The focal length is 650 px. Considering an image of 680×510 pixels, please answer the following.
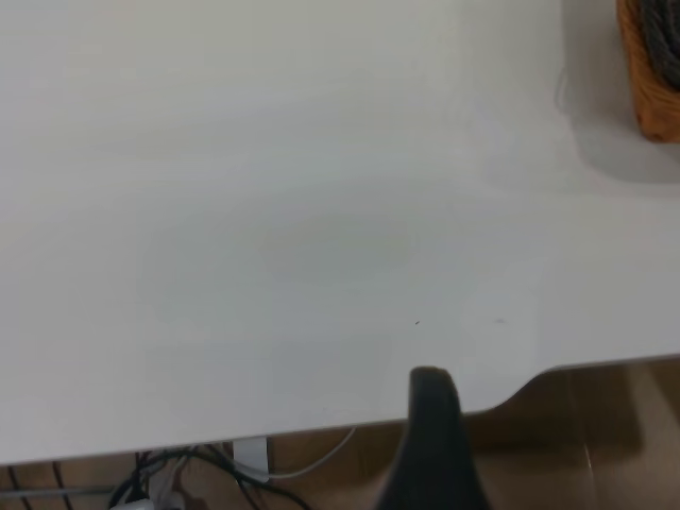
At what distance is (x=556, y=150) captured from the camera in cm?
51.7

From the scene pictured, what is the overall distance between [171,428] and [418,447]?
1.289 ft

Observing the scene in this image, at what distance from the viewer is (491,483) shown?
123.8 cm

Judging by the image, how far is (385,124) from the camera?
0.528m

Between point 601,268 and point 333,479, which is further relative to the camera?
point 333,479

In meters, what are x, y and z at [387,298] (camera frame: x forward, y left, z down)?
(0.482, -0.030, 0.026)

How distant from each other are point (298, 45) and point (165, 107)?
0.404 ft

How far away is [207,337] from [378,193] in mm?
170

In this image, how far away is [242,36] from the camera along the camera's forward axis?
55.8 cm

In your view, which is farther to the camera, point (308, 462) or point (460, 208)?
point (308, 462)

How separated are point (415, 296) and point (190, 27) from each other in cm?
30.5

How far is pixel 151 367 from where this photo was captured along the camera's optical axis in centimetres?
46.9

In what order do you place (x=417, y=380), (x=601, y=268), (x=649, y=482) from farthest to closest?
(x=649, y=482), (x=601, y=268), (x=417, y=380)

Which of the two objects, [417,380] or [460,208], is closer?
[417,380]

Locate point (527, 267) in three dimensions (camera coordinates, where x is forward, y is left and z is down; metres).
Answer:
(0.487, -0.134, 0.003)

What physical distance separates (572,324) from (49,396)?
1.232ft

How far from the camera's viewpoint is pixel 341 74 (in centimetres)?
54.4

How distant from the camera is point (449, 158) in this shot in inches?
20.35

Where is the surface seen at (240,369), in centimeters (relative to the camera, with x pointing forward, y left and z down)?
(46.7, 7.7, 7.7)

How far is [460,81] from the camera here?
539 mm

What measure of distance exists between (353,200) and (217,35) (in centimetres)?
19.3

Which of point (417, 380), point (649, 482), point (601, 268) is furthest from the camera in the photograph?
point (649, 482)

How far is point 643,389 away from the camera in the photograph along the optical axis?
1.279 meters
